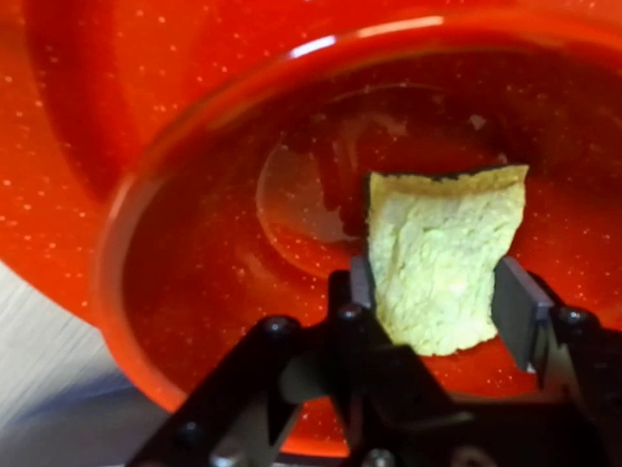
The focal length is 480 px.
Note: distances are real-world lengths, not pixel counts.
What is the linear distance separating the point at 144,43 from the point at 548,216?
0.469 ft

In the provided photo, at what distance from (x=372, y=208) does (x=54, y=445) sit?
0.529 ft

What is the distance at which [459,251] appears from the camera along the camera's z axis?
0.516 feet

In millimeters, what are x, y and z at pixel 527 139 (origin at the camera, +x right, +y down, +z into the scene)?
(72, -31, 154)

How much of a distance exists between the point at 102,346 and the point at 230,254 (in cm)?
9.2

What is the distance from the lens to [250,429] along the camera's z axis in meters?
0.09

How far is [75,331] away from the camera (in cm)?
21.3

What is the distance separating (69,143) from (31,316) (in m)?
0.10

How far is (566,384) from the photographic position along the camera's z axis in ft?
0.31

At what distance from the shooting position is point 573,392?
0.09 m

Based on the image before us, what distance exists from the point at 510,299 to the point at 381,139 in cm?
6.7

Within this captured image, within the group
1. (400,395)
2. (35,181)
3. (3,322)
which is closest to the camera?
(400,395)

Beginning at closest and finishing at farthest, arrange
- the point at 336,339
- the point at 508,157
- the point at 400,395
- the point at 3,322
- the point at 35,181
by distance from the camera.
1. the point at 400,395
2. the point at 336,339
3. the point at 35,181
4. the point at 508,157
5. the point at 3,322

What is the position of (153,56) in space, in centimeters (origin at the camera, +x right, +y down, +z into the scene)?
(-4.2, -4.8, 13.2)

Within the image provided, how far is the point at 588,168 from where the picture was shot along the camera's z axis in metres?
0.15

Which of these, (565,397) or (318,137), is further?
(318,137)

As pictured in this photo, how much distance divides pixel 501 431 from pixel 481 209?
3.26 inches

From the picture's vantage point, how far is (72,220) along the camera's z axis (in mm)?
150

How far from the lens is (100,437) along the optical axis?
0.642 ft

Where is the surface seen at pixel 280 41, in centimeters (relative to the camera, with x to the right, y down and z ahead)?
(-0.8, -5.3, 13.1)

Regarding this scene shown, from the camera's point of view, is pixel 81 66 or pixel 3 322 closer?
pixel 81 66

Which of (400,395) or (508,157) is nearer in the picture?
(400,395)

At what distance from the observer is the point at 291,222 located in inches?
7.05
